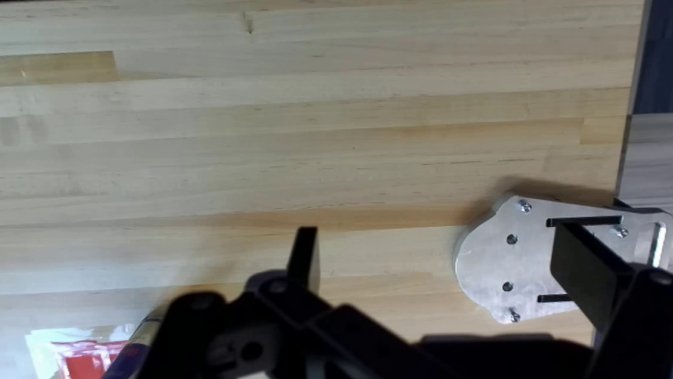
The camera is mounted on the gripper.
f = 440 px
Could you check if the metal plate at (487, 261) is closer to the camera than 1000mm? Answer yes or no.
Answer:
yes
What's the camera depth reading for the point at (360, 256)? No need to be exact.
Answer:
584mm
Find the distance between the metal plate at (487, 261) and the energy drink at (120, 368). No need to be exact.
Answer:
464mm
What's the depth to the energy drink at (120, 368)? No need to be exact.
Answer:
513mm
What depth would a depth sensor at the camera report for the point at (395, 135)? No need to be exact.
Answer:
530mm
